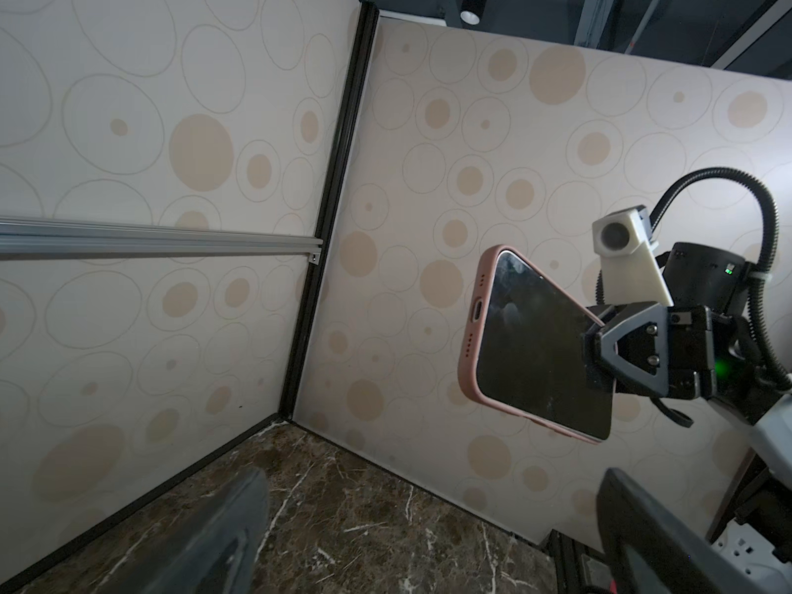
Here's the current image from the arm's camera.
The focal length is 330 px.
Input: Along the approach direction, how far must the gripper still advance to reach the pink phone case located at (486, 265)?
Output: 3.4 inches.
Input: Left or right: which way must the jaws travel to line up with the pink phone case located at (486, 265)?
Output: Right.
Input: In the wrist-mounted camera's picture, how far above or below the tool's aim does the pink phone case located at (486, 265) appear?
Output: Up: 1.1 inches.
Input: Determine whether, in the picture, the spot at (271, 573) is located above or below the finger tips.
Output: Below.
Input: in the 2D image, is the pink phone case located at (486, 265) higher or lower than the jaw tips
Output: Higher.
